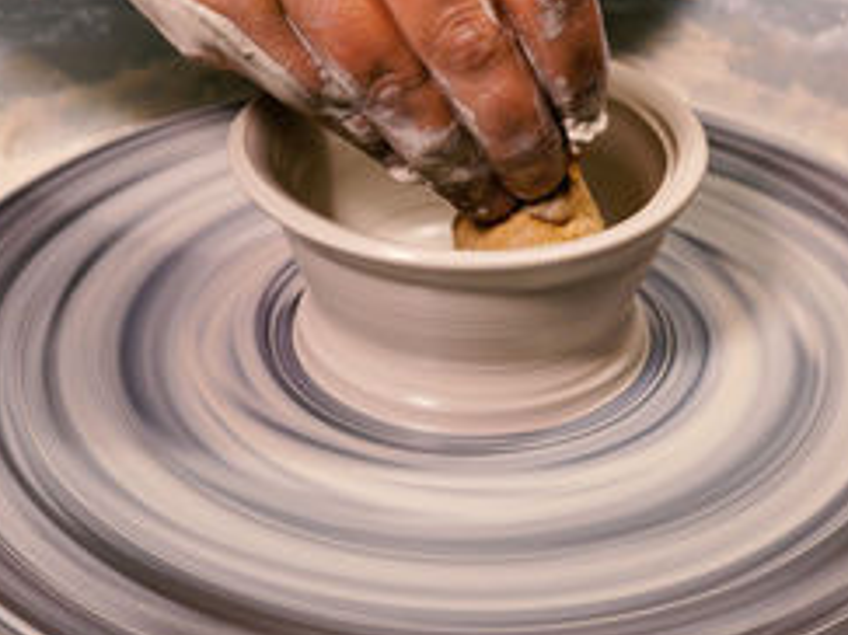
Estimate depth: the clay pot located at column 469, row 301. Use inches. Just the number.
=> 20.9
